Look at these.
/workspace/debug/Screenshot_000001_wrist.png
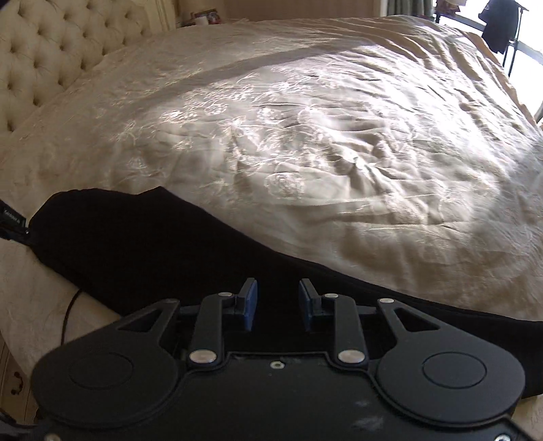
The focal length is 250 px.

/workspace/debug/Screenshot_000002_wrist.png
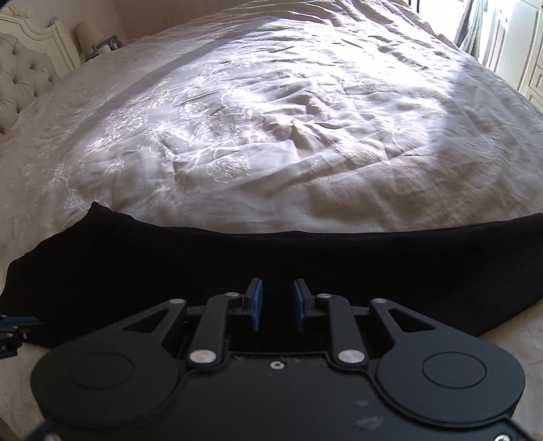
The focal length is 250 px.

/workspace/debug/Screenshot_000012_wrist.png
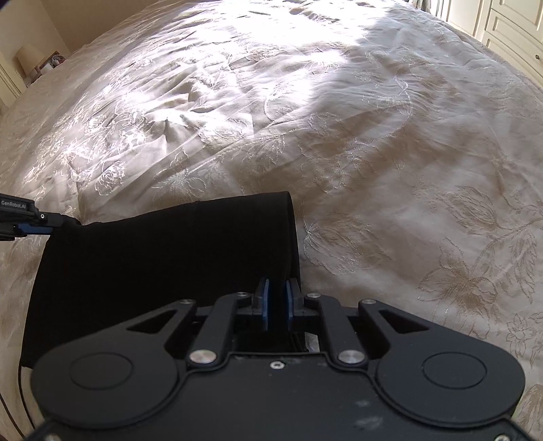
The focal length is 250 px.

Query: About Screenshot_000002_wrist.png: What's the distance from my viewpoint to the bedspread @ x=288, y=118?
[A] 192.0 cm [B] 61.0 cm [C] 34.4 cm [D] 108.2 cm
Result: C
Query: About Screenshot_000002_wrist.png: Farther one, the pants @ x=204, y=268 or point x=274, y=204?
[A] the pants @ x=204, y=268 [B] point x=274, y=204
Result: B
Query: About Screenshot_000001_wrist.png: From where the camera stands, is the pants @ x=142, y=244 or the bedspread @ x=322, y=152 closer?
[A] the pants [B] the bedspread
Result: A
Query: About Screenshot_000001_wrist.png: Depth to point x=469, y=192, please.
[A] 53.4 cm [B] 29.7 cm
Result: B
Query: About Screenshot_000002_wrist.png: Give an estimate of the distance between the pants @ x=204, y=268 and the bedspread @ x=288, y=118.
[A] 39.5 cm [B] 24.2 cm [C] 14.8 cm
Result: B
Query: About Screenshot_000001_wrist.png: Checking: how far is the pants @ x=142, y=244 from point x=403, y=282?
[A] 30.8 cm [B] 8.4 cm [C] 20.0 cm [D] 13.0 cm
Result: A
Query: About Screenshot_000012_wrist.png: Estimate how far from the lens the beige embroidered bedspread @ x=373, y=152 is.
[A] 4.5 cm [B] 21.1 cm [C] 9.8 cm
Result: B
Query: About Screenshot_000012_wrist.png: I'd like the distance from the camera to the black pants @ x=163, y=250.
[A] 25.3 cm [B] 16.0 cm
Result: B
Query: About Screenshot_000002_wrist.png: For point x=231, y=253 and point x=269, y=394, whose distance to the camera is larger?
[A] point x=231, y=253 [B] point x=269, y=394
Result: A
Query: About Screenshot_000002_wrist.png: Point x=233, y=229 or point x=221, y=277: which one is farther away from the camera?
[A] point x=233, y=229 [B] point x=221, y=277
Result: A
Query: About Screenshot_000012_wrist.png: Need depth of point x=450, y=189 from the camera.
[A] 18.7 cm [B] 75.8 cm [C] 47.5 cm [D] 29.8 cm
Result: A
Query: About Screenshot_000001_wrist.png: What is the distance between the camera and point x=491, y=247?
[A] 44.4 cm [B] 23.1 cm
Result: B
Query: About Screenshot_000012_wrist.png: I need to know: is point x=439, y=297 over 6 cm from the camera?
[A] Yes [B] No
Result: A
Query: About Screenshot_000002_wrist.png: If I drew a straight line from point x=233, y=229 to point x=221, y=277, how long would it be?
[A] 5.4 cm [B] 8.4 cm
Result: A
